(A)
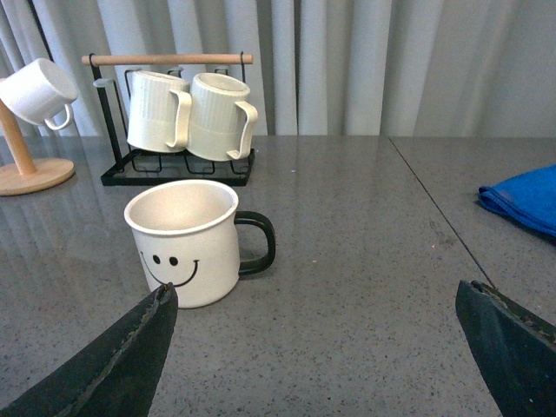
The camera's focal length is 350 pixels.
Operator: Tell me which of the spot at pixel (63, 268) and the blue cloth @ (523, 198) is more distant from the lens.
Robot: The blue cloth @ (523, 198) is deeper.
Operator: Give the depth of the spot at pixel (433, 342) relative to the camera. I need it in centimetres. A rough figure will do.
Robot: Around 27 cm.
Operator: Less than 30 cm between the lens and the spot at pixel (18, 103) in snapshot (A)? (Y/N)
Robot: N
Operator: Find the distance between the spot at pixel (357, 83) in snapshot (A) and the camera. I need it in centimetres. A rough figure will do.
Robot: The camera is 70 cm from the spot at pixel (357, 83) in snapshot (A).
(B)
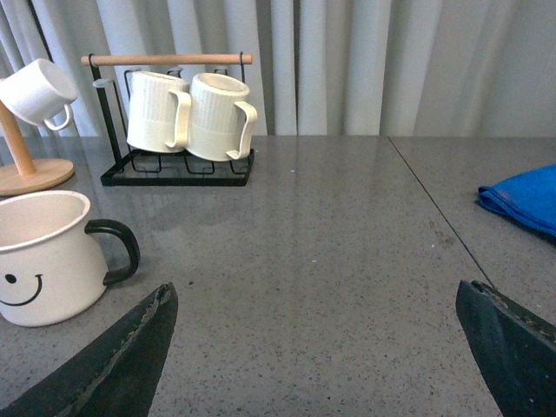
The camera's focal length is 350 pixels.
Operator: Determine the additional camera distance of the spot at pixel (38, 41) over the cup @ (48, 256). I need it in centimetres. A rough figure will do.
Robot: Around 41 cm, I think.
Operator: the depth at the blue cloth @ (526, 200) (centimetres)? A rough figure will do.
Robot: I'd estimate 43 cm.
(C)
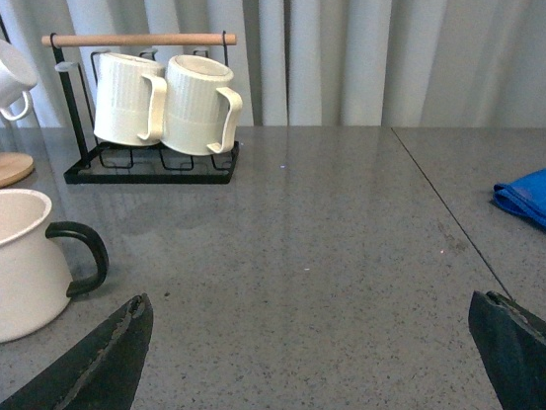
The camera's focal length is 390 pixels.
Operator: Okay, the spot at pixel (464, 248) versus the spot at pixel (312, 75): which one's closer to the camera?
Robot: the spot at pixel (464, 248)
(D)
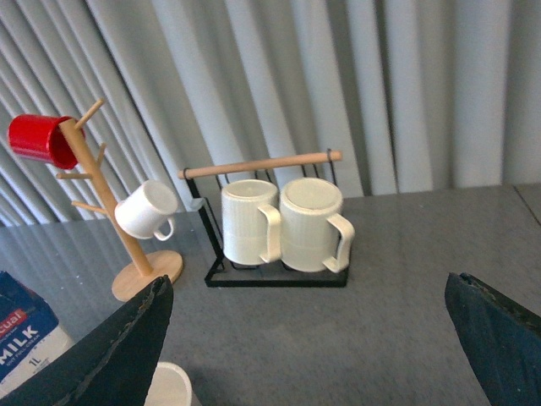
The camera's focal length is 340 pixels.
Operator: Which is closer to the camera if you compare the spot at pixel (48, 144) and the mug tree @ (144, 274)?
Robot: That's the spot at pixel (48, 144).
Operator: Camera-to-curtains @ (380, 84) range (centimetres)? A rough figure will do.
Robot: Somewhere near 57 cm.
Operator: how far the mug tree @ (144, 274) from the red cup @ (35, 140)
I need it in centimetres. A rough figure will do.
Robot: Just about 27 cm.
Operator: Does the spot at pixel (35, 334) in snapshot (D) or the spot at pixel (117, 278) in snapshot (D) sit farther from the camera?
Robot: The spot at pixel (117, 278) in snapshot (D) is the more distant one.
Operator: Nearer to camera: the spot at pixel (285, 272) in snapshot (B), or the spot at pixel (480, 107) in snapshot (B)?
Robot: Pretty sure it's the spot at pixel (285, 272) in snapshot (B).
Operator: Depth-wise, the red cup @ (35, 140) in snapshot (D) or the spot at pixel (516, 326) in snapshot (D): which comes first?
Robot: It's the spot at pixel (516, 326) in snapshot (D).
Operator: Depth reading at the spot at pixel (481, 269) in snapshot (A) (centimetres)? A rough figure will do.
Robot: Its depth is about 35 cm.
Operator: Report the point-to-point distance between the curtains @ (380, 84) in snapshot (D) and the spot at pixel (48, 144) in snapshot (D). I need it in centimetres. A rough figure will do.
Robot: roughly 52 cm
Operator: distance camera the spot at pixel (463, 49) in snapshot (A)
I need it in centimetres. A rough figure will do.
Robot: Approximately 68 cm.
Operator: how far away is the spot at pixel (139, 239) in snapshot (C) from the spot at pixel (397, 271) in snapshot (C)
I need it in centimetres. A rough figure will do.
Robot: About 26 cm apart.
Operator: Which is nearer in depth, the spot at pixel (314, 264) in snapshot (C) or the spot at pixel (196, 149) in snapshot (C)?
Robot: I'd say the spot at pixel (314, 264) in snapshot (C).
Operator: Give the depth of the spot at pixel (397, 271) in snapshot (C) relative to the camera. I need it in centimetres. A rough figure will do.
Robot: It's 36 cm away.
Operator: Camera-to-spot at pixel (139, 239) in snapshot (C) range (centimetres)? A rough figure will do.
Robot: About 41 cm from the camera.
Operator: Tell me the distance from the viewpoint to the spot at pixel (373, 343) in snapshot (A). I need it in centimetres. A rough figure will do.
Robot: About 27 cm from the camera.
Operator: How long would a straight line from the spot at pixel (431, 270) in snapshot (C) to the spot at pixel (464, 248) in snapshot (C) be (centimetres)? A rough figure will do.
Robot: I get 6 cm.
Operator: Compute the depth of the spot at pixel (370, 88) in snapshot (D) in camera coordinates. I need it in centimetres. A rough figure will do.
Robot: That's 57 cm.
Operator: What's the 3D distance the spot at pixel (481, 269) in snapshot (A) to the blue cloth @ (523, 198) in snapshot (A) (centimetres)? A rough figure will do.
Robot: My estimate is 15 cm.
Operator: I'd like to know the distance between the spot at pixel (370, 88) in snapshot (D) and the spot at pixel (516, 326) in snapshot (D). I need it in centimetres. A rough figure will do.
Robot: Just about 56 cm.
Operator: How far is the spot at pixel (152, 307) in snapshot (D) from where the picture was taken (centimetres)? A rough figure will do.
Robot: I'd say 8 cm.
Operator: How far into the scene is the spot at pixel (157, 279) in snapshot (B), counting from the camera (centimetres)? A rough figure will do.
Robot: Depth: 34 cm.
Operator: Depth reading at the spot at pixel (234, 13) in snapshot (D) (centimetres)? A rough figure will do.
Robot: Looks like 55 cm.
